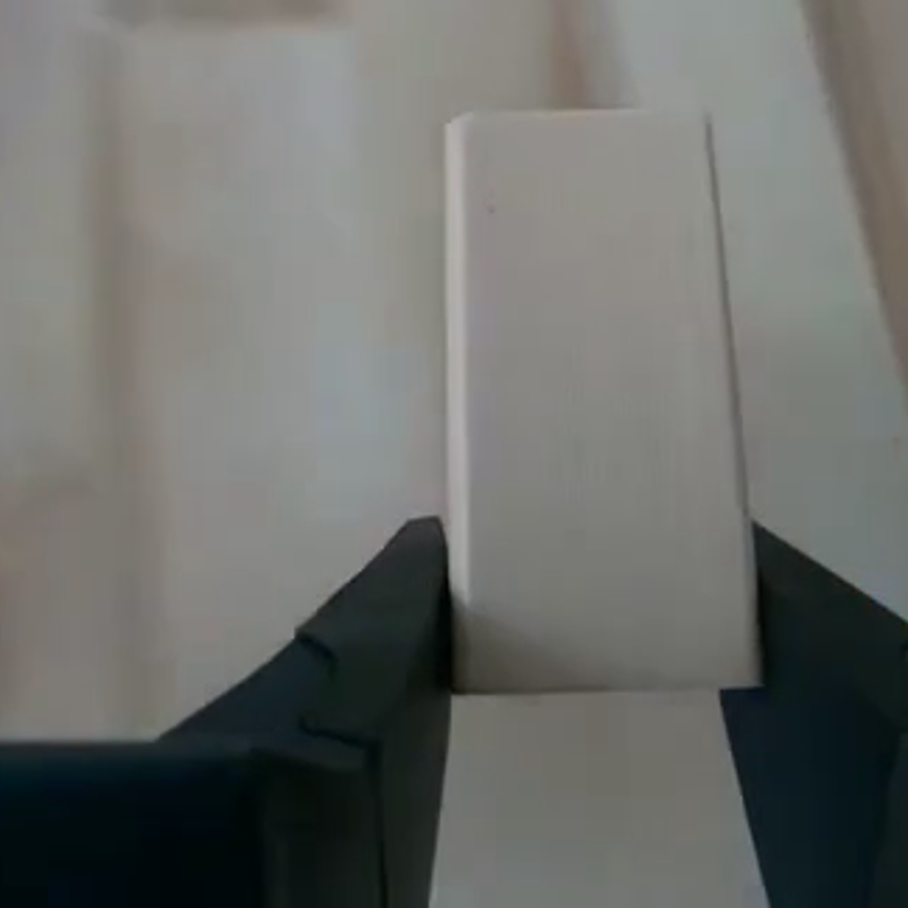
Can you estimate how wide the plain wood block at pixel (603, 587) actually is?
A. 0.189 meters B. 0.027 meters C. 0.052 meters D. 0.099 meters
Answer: B
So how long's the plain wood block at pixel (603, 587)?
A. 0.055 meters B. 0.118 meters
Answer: A
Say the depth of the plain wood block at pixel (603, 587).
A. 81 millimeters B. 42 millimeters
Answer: A
